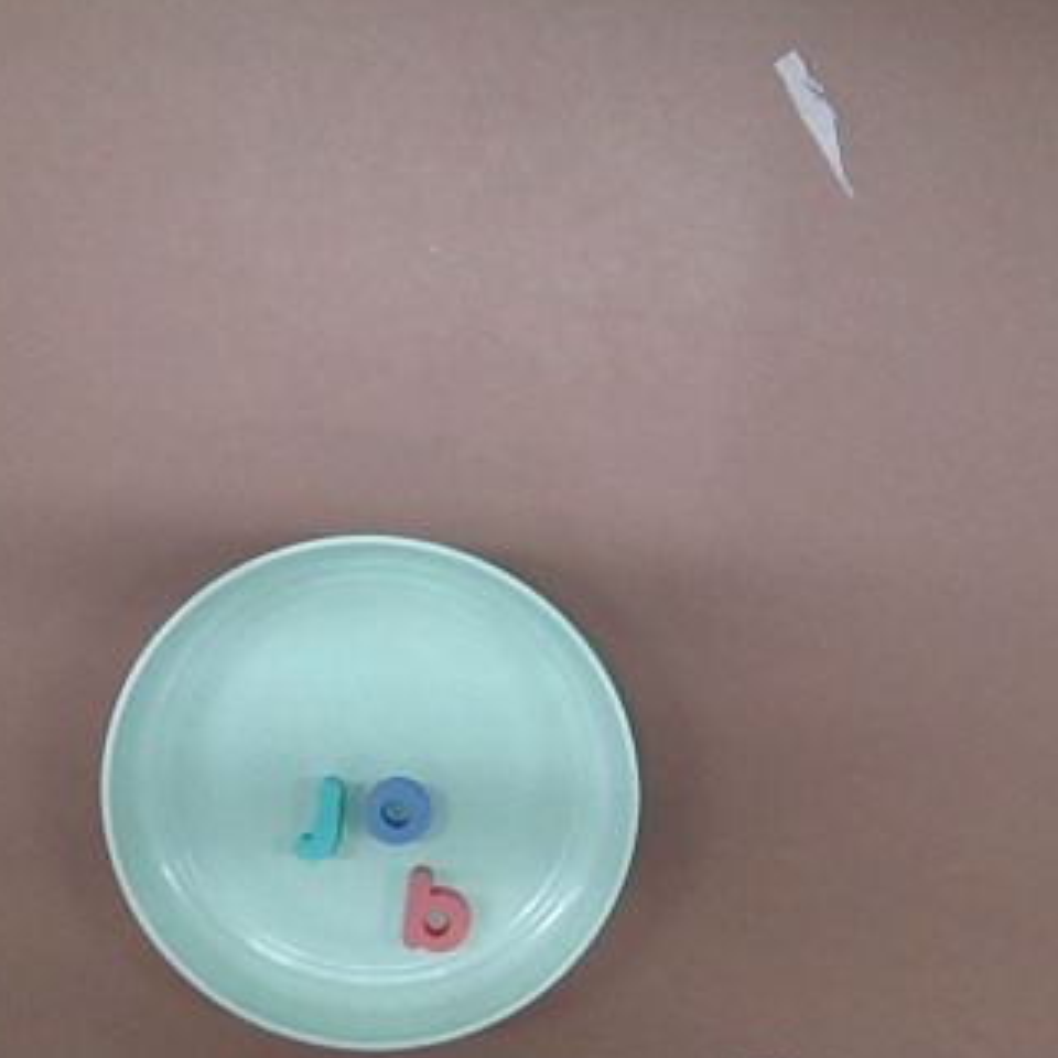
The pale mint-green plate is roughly 198 mm across.
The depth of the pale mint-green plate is 486 mm.
